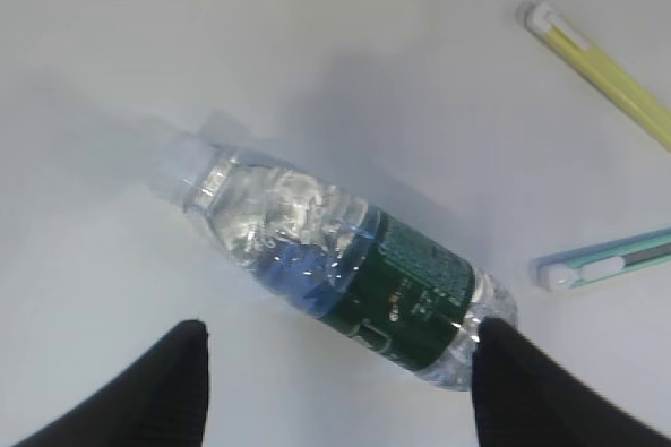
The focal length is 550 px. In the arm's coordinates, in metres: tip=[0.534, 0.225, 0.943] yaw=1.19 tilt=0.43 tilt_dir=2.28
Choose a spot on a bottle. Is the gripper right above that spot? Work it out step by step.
Bottle: pixel (323, 248)
Spot straight below the gripper: (277, 288)
Gap right in the picture ≈ 0.018 m
Gap up in the picture ≈ 0.017 m
Picture right, in the arm's axes = (cos(yaw), sin(yaw)) = (cos(1.19), sin(1.19)) = (0.372, 0.928)
Picture up, in the arm's axes = (-sin(yaw), cos(yaw)) = (-0.928, 0.372)
Move = gap right × picture right + gap up × picture up = 0.018 × (0.372, 0.928) + 0.017 × (-0.928, 0.372) = (-0.009, 0.023) m
Target = tip + move = (0.534, 0.225) + (-0.009, 0.023) = (0.525, 0.248) m
Distance to move = √((-0.009)² + 0.023²) = 0.025 m
Lined up (within 0.02 m)? 0.025 ≥ 0.02, so no
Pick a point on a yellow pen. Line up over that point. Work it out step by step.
Yellow pen: pixel (582, 54)
Spot straight below the gripper: (277, 288)
Gap right in the picture ≈ 0.172 m
Gap up in the picture ≈ 0.124 m
Picture right, in the arm's axes = (cos(yaw), sin(yaw)) = (cos(1.19), sin(1.19)) = (0.372, 0.928)
Picture up, in the arm's axes = (-sin(yaw), cos(yaw)) = (-0.928, 0.372)
Move = gap right × picture right + gap up × picture up = 0.172 × (0.372, 0.928) + 0.124 × (-0.928, 0.372) = (-0.051, 0.206) m
Target = tip + move = (0.534, 0.225) + (-0.051, 0.206) = (0.483, 0.431) m
Distance to move = √((-0.051)² + 0.206²) = 0.212 m
Lined up already (within 0.02 m)? 0.212 ≥ 0.02, so no
